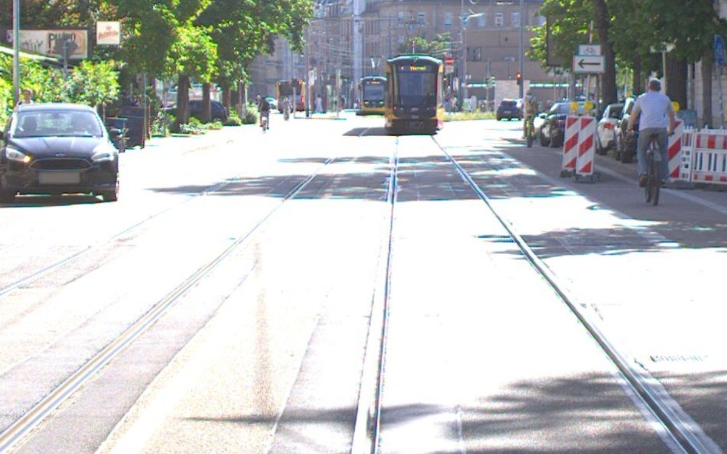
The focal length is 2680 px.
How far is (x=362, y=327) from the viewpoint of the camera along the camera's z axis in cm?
1809

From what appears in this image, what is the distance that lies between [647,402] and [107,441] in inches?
123

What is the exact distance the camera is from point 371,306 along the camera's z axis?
19.9 m

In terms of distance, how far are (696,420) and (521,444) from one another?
1.33 m

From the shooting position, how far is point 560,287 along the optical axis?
21708mm

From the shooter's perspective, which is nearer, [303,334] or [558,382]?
[558,382]

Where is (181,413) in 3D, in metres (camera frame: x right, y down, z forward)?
(-0.88, 0.90, 13.08)

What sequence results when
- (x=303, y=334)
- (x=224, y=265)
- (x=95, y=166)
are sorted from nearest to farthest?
1. (x=303, y=334)
2. (x=224, y=265)
3. (x=95, y=166)

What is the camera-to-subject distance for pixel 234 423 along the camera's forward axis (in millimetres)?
12759

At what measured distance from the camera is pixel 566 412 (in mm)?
13236

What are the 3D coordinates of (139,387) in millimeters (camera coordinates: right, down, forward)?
(-1196, 849, 14375)

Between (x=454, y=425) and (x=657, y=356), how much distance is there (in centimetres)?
367

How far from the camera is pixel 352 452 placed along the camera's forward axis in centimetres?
1176

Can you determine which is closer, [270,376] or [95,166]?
[270,376]

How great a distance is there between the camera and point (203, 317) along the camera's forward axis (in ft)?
61.6

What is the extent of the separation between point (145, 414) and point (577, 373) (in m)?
3.03

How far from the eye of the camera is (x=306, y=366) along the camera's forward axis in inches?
603

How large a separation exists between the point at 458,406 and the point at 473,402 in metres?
0.12

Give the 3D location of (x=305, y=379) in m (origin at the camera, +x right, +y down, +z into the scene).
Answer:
(-0.32, 0.83, 14.81)

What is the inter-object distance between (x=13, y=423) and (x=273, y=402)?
1376 mm

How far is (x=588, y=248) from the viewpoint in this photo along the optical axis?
27752 mm

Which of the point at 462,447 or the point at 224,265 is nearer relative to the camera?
the point at 462,447

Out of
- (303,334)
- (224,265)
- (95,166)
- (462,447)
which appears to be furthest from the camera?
(95,166)
